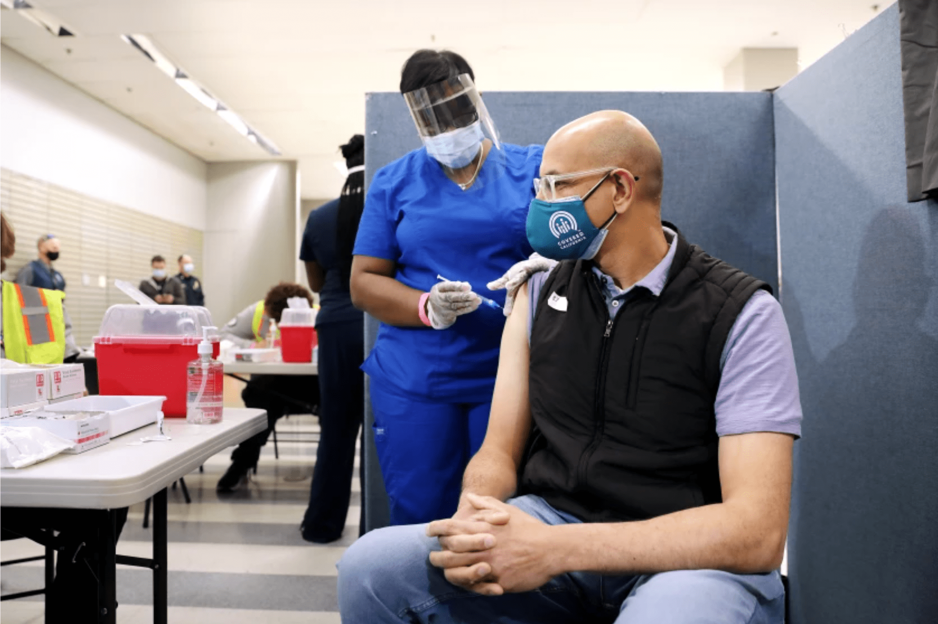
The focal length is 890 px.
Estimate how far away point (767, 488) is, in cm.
132.8
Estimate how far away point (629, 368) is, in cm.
146.7
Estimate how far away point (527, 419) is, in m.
1.625
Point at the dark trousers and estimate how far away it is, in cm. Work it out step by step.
Location: (337, 429)
Edge pixels: (325, 540), (346, 322)
Size in the image = sqrt((346 - 325)^2 + (540 - 322)^2) = 219 px
Physical size: about 76.9 cm
Distance from the camera = focal length * physical size / size in the image = 890 * 76.9 / 219 = 312.5 cm
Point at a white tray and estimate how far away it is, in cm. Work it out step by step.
Location: (117, 410)
Edge pixels: (48, 406), (159, 412)
Size in the image = sqrt((159 - 48)^2 + (412 - 406)^2) = 111 px
Physical size: about 20.6 cm
Distance from the camera = focal length * physical size / size in the image = 890 * 20.6 / 111 = 165.2 cm
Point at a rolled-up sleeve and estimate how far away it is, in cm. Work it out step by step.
Location: (758, 373)
Edge pixels: (756, 431), (762, 290)
Size in the image = sqrt((762 - 756)^2 + (431 - 290)^2) = 141 px
Physical size: about 22.1 cm
Distance from the camera = focal length * physical size / size in the image = 890 * 22.1 / 141 = 139.5 cm
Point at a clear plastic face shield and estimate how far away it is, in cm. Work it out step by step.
Location: (457, 130)
Edge pixels: (430, 84), (487, 180)
Size in the image = sqrt((487 - 430)^2 + (180 - 84)^2) = 112 px
Physical size: about 24.1 cm
Distance from the camera = focal length * physical size / size in the image = 890 * 24.1 / 112 = 191.5 cm
